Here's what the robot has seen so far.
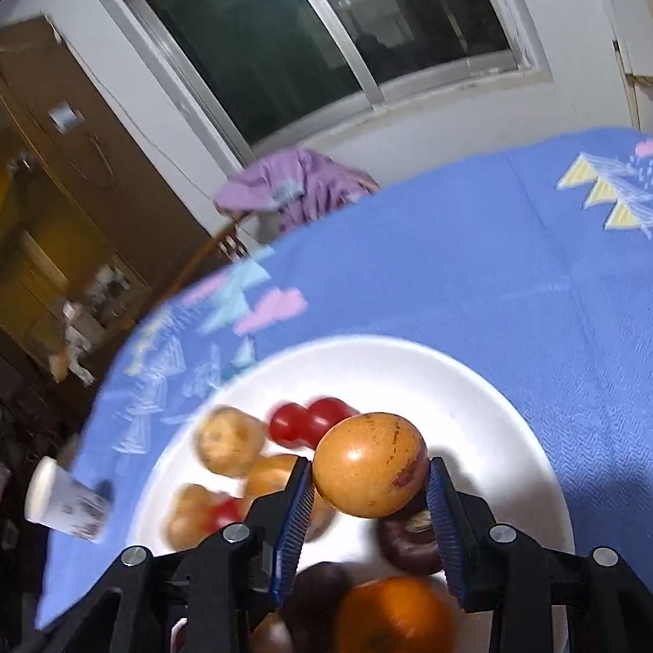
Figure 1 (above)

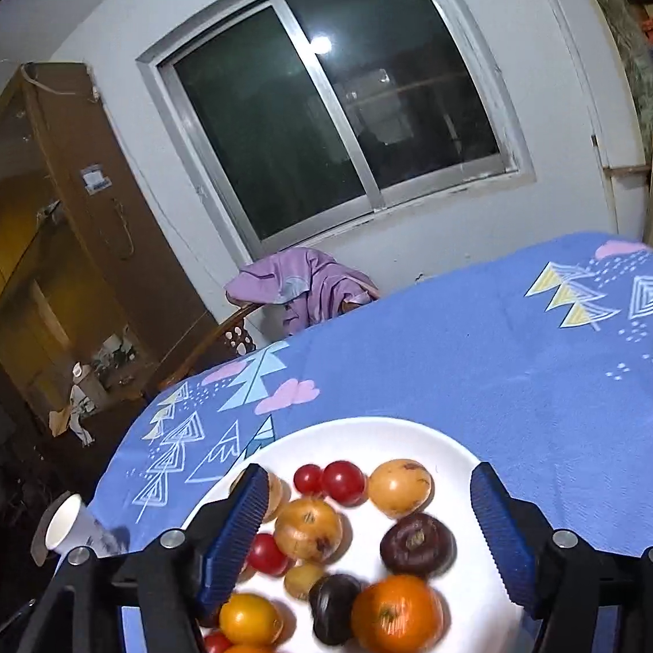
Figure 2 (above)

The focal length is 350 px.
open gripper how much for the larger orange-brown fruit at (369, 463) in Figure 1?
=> It's about 39 millimeters across.
